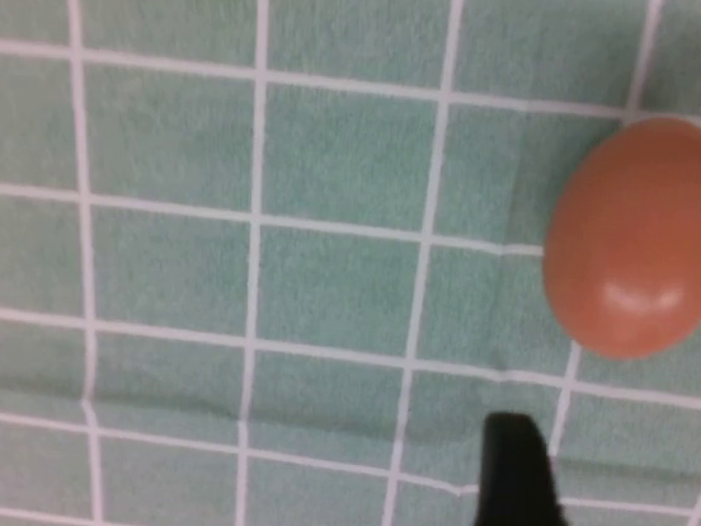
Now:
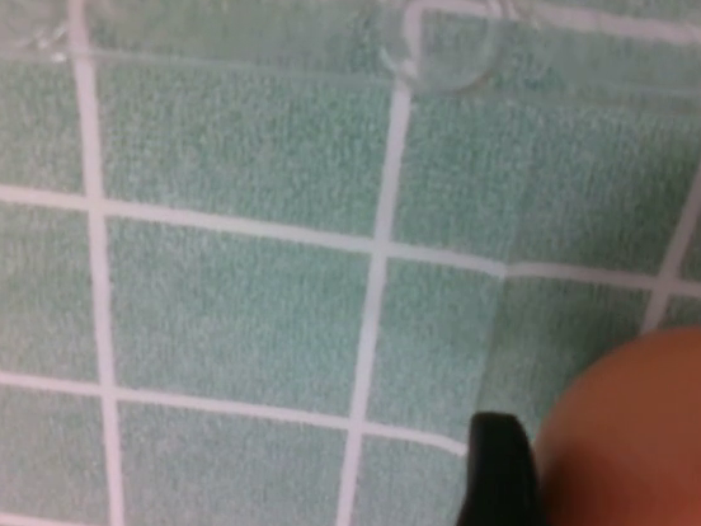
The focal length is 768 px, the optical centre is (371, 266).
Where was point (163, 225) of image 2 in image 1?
[303, 86]
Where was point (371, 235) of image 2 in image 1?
[437, 87]
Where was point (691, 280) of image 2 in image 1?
[647, 109]
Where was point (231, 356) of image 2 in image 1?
[342, 185]
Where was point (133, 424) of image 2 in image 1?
[272, 246]
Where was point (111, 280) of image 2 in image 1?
[266, 129]
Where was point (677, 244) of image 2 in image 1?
[636, 83]
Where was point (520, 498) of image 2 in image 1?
on the gripper
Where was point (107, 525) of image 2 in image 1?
[245, 336]
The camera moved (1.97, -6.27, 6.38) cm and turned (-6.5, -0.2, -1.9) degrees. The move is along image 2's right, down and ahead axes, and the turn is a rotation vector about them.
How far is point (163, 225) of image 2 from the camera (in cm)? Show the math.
Same point in image 1: (303, 86)
Lens distortion: small
Without the rotation = (303, 86) rotated by (6.5, 0.2, 1.9) degrees = (311, -11)
Disparity in y = -11 - 225 = -236 px
Pixels from centre = -11 - 266 = -277 px
Depth = (focal length · move down - pixels from centre · move ahead) / disparity = (768 · (-6.27) - (-277) · 6.38) / (-236) = (-4815.36 - (-1767.26)) / (-236) = -3048.1 / (-236) = 12.9 cm
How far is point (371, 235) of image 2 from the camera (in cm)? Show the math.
Same point in image 1: (437, 87)
Lens distortion: small
Without the rotation = (437, 87) rotated by (6.5, 0.2, 1.9) degrees = (450, -5)
Disparity in y = -5 - 235 = -240 px
Pixels from centre = -5 - 266 = -271 px
Depth = (focal length · move down - pixels from centre · move ahead) / disparity = (768 · (-6.27) - (-271) · 6.38) / (-240) = (-4815.36 - (-1728.98)) / (-240) = -3086.38 / (-240) = 12.9 cm
